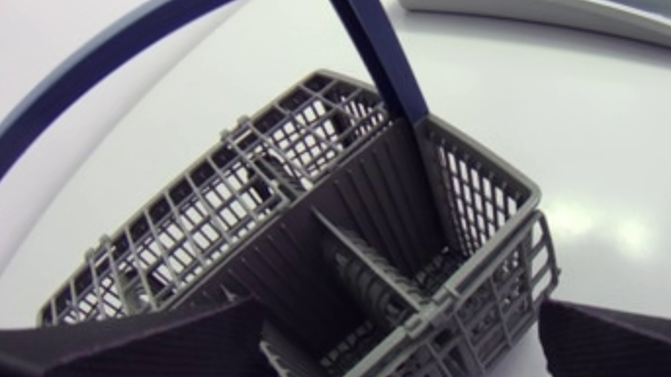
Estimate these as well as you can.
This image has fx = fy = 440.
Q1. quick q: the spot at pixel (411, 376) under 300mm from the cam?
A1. Yep

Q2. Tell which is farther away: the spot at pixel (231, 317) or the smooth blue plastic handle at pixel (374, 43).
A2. smooth blue plastic handle at pixel (374, 43)

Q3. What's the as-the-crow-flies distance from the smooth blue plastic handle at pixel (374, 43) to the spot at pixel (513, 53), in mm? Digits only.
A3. 286

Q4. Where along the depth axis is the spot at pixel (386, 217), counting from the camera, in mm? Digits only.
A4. 208

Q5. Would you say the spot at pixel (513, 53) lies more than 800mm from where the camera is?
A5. Nope

